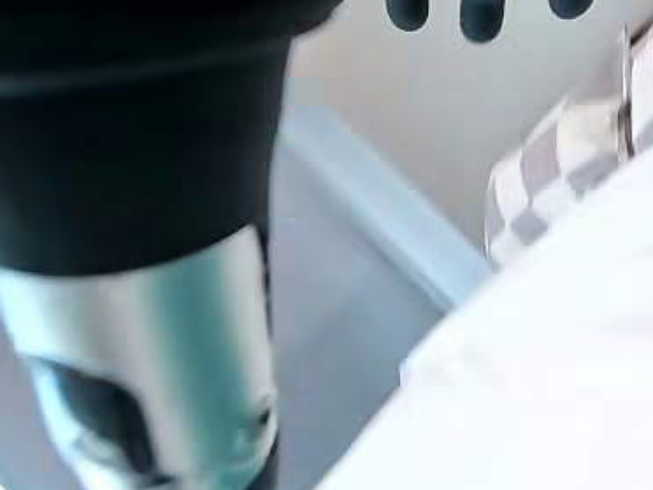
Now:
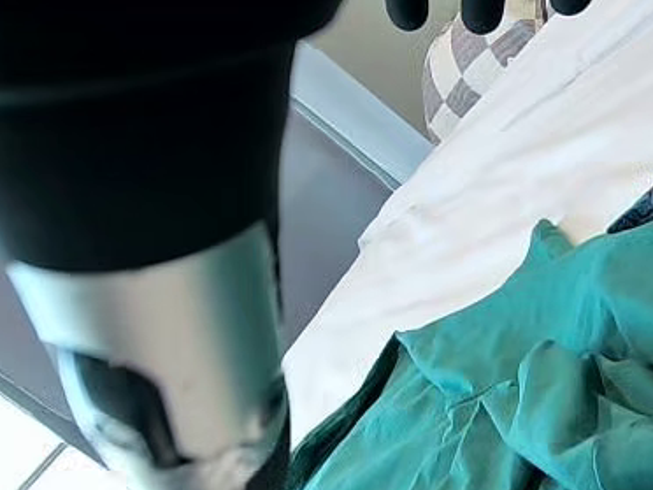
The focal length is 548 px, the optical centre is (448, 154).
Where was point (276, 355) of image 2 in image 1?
on the gripper
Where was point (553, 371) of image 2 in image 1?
out of view
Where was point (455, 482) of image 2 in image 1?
out of view
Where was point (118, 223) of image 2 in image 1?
on the gripper
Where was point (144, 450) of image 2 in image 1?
on the gripper
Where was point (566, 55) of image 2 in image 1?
out of view
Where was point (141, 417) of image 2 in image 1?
on the gripper
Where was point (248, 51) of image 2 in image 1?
on the gripper
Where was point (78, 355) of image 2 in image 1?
on the gripper
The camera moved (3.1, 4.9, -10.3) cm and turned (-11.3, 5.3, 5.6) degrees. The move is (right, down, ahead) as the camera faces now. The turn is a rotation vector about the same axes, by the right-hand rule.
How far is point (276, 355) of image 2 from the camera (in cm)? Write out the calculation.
Match in image 1: it moves with the camera, so can't triangulate
Depth by eye ≈ 7.3 cm
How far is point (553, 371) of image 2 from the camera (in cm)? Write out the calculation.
Match in image 1: out of view, so can't triangulate
Depth by eye ≈ 18.9 cm
